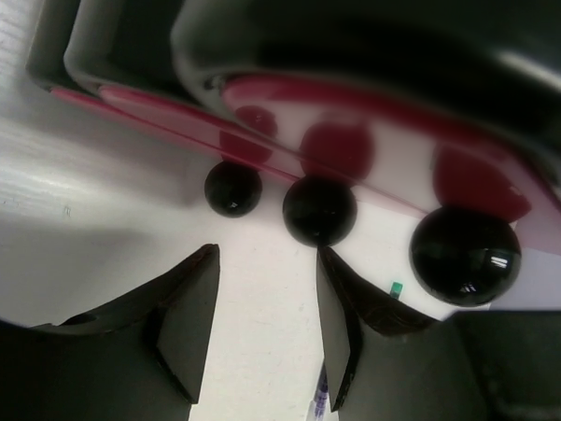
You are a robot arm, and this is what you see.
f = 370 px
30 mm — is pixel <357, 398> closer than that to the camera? no
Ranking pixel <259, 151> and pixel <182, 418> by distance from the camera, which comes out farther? pixel <259, 151>
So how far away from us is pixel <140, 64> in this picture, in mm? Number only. 74
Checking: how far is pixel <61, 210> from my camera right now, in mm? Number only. 170
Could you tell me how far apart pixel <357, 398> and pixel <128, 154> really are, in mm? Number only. 160
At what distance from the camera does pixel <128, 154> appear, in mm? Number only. 186
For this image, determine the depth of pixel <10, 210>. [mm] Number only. 157
